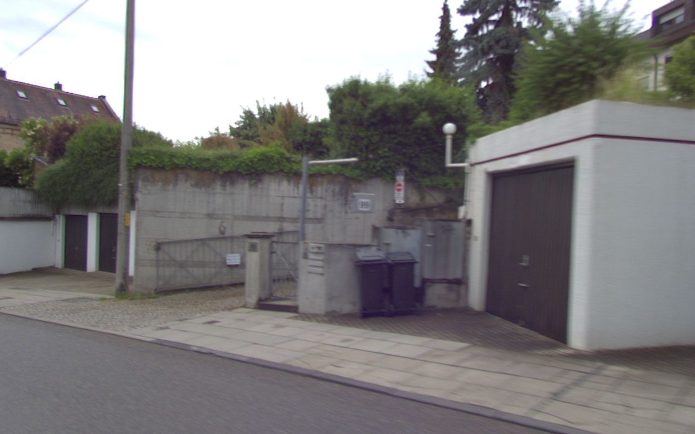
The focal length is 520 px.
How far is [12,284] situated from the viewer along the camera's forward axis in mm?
16598

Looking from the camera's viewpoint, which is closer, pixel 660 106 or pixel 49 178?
pixel 660 106

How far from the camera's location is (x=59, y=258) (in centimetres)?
2318

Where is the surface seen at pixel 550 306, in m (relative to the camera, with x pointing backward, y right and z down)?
(-6.80, 2.68, 1.15)

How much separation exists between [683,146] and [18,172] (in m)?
31.6

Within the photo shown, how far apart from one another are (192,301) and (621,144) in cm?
831

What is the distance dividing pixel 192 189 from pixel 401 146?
5.23 metres

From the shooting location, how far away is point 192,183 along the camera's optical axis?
12.3m

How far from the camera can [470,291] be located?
891 centimetres

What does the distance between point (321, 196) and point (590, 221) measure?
7.69m

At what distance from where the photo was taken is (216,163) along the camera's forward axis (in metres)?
12.3

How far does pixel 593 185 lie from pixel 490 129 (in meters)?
3.24

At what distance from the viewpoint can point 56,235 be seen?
23.4 meters

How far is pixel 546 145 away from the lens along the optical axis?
690cm

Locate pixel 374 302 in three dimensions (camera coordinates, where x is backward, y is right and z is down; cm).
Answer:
(-814, 43, 131)

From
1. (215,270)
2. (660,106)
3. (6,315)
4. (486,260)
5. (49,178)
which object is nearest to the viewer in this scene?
(660,106)

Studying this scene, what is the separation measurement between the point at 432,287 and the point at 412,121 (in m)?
5.40

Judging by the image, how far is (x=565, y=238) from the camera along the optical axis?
6.59 metres

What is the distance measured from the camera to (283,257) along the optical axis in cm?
947

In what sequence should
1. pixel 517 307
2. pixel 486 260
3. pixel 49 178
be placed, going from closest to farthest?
pixel 517 307, pixel 486 260, pixel 49 178

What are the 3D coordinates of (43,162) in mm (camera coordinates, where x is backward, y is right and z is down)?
(-24000, -14130, -2473)

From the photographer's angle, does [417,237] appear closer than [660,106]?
No

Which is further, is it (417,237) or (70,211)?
(70,211)
